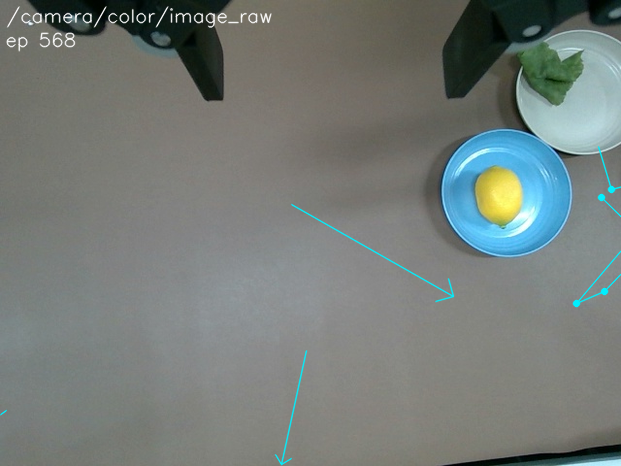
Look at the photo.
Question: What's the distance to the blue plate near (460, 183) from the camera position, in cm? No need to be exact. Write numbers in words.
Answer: fifty-eight centimetres

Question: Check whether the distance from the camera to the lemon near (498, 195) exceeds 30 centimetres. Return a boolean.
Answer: true

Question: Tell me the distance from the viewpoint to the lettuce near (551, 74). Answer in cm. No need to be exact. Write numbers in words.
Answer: fifty-eight centimetres

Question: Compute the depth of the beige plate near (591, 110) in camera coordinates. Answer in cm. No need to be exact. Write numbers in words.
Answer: fifty-nine centimetres

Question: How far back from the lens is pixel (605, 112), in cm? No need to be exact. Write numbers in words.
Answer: fifty-nine centimetres

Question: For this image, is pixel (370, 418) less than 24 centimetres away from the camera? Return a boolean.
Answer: false

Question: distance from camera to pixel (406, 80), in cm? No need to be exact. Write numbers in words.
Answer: sixty-one centimetres

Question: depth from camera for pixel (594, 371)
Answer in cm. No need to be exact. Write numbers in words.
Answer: fifty-seven centimetres

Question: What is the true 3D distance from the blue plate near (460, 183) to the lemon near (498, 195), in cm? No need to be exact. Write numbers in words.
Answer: seven centimetres

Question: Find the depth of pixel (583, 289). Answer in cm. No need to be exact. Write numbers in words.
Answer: fifty-eight centimetres

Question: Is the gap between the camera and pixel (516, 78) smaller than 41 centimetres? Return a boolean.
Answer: false

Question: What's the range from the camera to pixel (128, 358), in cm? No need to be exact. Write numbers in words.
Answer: fifty-nine centimetres

